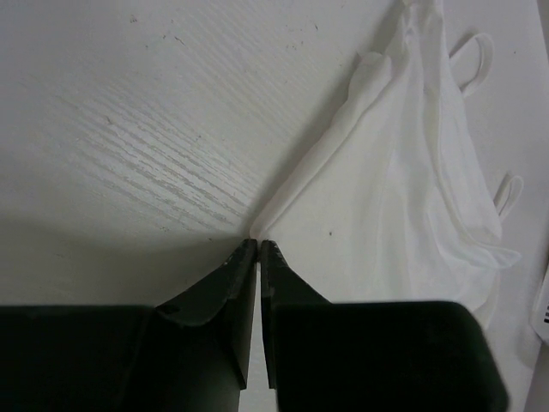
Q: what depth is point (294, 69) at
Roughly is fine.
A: 0.16 metres
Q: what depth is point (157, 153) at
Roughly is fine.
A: 0.12 metres
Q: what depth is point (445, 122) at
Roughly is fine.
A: 0.25 metres
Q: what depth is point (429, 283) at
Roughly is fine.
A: 0.28 metres
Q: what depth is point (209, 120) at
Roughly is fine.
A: 0.13 metres
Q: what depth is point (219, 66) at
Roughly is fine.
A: 0.13 metres
